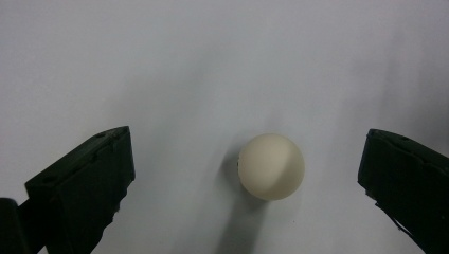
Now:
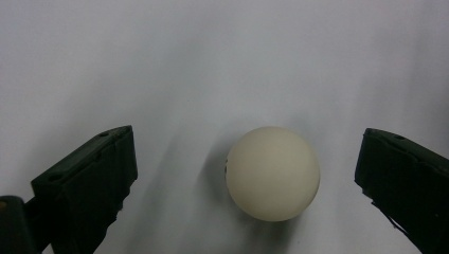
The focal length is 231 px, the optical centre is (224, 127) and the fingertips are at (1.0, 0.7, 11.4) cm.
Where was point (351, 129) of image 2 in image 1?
[335, 137]
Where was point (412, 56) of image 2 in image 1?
[384, 79]
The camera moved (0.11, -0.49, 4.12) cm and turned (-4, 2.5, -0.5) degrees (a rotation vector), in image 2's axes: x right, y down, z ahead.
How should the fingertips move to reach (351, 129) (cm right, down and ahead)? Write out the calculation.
Same point in image 1: (335, 137)
Lens distortion: small
Corrected for the turn = (335, 137) rotated by (4, -2.5, 0.5) degrees = (323, 122)
Disparity in x = 323 − 351 = -28 px
Pixels from centre = 323 − 224 = 99 px
Depth = (focal length × move right − pixels from centre × move ahead) / disparity = (231 × 0.11 − 99 × 4.12) / (-28) = (25.41 − 407.88) / (-28) = -382.47 / (-28) = 13.7 cm
Right of the camera = (x − centre x) × depth / focal length = (351 − 224) × 13.7 / 231 = 7.5 cm
Down from the camera = (y − centre y) × depth / focal length = (129 − 127) × 13.7 / 231 = 0.1 cm
Offset = (right, down, depth) − fingertips = (7.5, 0.1, 13.7) − (1.0, 0.7, 11.4) = (6.5, -0.6, 2.3) cm
Between the fingers? no
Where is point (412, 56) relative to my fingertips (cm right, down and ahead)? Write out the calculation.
Same point in image 1: (384, 79)
Lens distortion: small
Corrected for the turn = (384, 79) rotated by (4, -2.5, 0.5) degrees = (372, 65)
Disparity in x = 372 − 412 = -40 px
Pixels from centre = 372 − 224 = 148 px
Depth = (focal length × move right − pixels from centre × move ahead) / disparity = (231 × 0.11 − 148 × 4.12) / (-40) = (25.41 − 609.76) / (-40) = -584.35 / (-40) = 14.6 cm
Right of the camera = (x − centre x) × depth / focal length = (412 − 224) × 14.6 / 231 = 11.9 cm
Down from the camera = (y − centre y) × depth / focal length = (56 − 127) × 14.6 / 231 = -4.5 cm
Offset = (right, down, depth) − fingertips = (11.9, -4.5, 14.6) − (1.0, 0.7, 11.4) = (10.9, -5.2, 3.2) cm
Between the fingers? no
